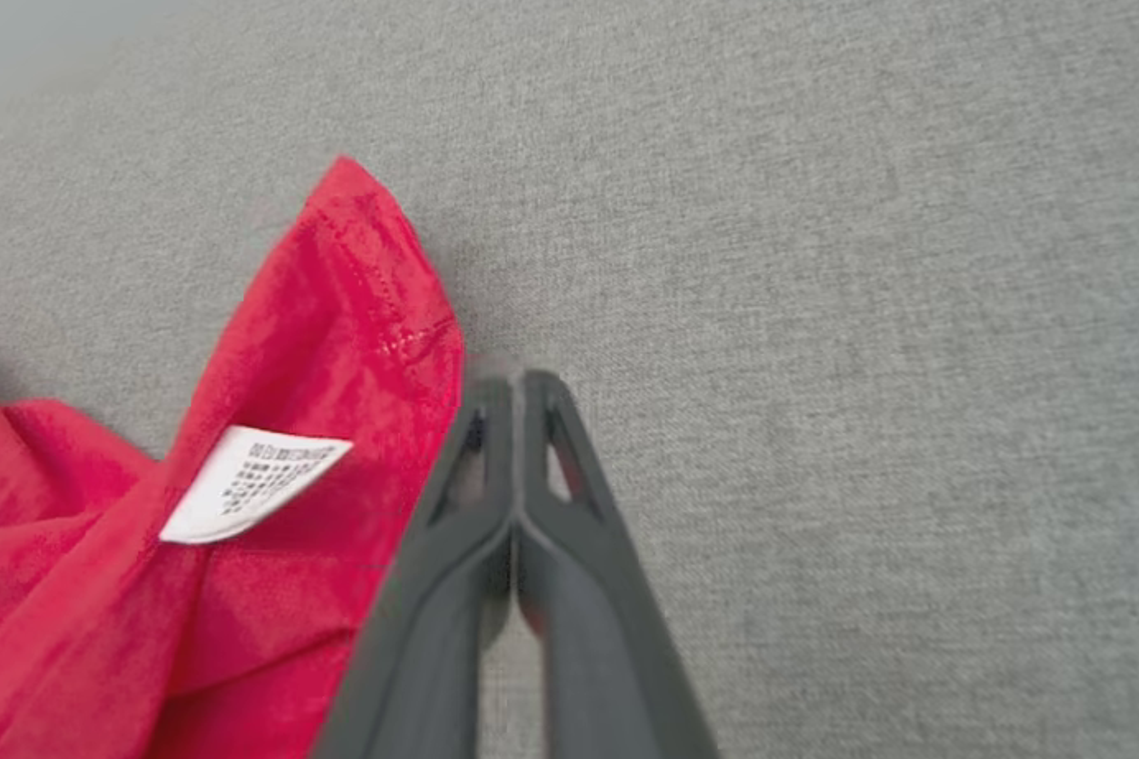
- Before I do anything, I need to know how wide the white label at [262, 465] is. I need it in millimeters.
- Just about 30 mm.
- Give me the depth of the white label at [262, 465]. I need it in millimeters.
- 152 mm.
